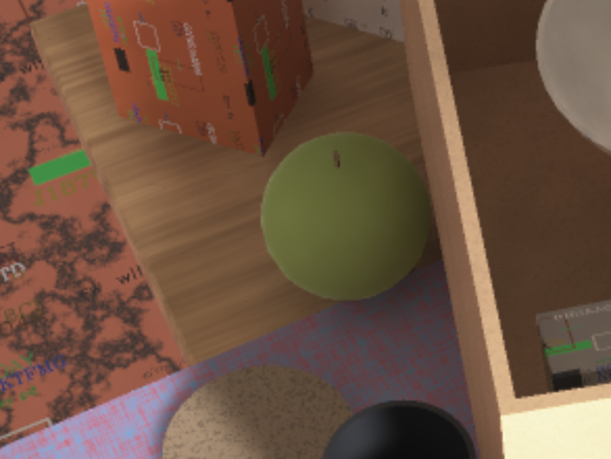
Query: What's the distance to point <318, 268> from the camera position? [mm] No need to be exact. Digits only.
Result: 1065
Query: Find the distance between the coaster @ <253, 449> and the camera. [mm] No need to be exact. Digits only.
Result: 1056
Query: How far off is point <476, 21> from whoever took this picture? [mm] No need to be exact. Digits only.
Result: 1168
